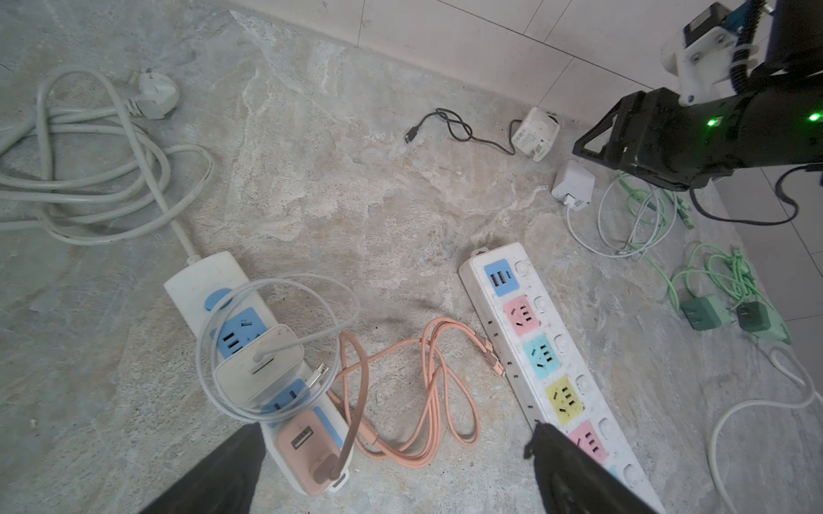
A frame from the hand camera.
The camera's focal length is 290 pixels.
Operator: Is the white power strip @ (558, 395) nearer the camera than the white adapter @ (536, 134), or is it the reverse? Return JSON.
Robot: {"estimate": "white power strip"}
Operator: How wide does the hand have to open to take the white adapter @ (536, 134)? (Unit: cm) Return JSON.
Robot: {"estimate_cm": 5.5}
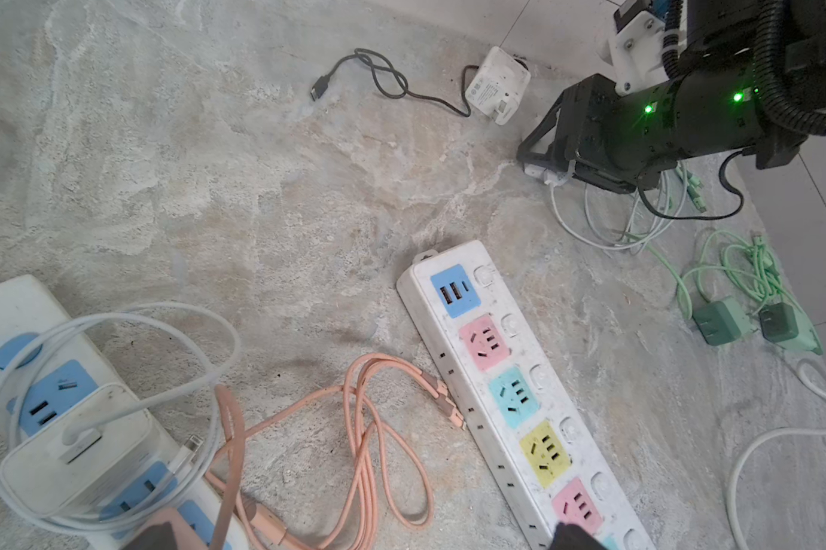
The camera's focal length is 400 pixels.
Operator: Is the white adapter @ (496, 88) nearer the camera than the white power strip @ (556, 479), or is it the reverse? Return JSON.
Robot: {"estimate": "white power strip"}
